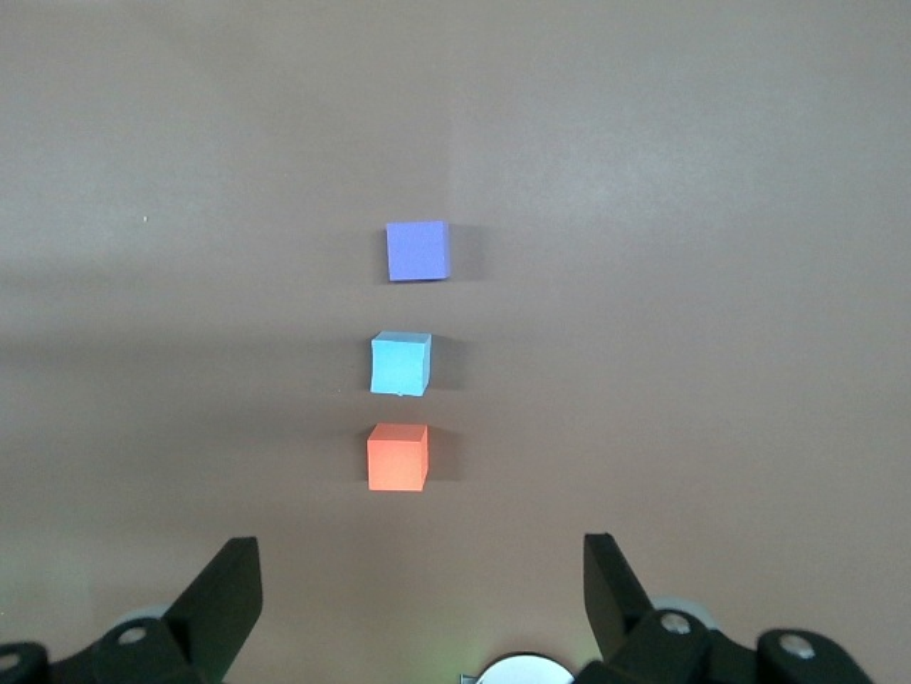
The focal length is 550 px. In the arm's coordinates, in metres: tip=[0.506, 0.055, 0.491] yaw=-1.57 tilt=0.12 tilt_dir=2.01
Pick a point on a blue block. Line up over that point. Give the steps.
Blue block: pixel (400, 352)
Spot straight below the gripper: (490, 325)
Gap right in the picture ~ -0.094 m
Gap up in the picture ~ -0.021 m
Picture right, in the arm's axes = (cos(yaw), sin(yaw)) = (cos(-1.57), sin(-1.57)) = (0.001, -1.000)
Picture up, in the arm's axes = (-sin(yaw), cos(yaw)) = (1.000, 0.001)
Move = gap right * picture right + gap up * picture up = -0.094 * (0.001, -1.000) + (-0.021) * (1.000, 0.001) = (-0.021, 0.094) m
Target = tip + move = (0.506, 0.055) + (-0.021, 0.094) = (0.485, 0.149) m
Distance to move = sqrt((-0.021)**2 + 0.094**2) = 0.096 m
Lined up to begin with (within 0.02 m)? 0.096 >= 0.02, so no
